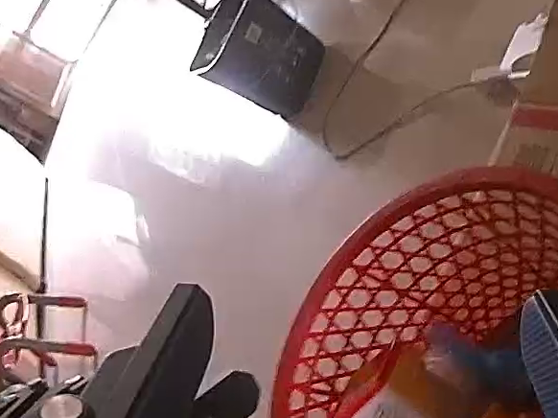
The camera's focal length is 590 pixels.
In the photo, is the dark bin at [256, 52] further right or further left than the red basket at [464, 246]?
Left.
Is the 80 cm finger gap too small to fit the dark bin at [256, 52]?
No.
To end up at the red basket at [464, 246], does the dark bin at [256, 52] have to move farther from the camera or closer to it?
Closer.
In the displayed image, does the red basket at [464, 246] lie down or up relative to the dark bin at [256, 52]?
Down.
